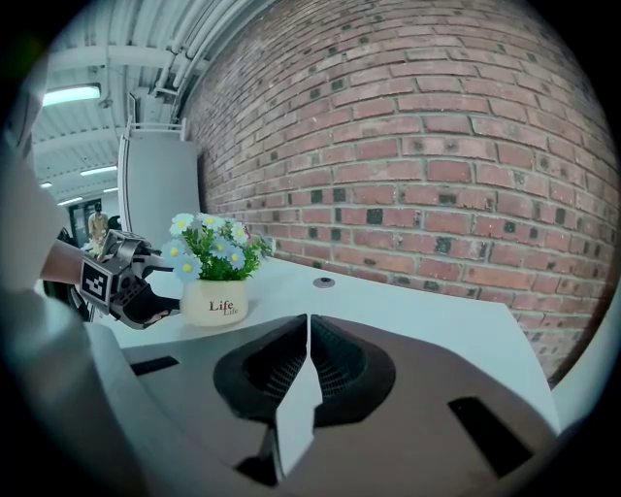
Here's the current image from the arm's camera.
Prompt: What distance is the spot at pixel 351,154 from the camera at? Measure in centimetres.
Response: 35.2cm.

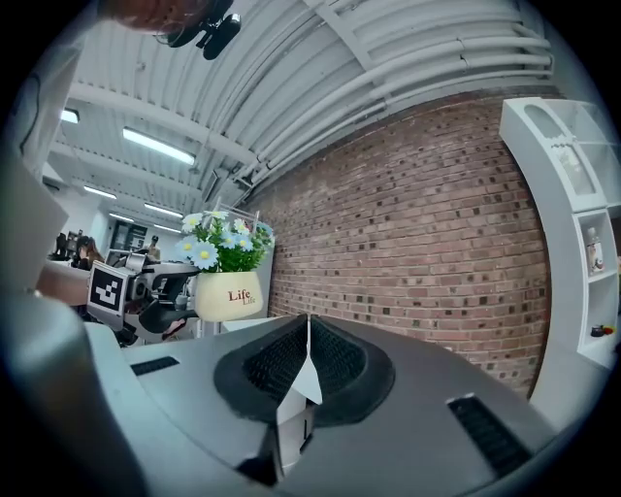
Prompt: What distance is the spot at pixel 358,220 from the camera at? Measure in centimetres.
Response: 103.8cm.

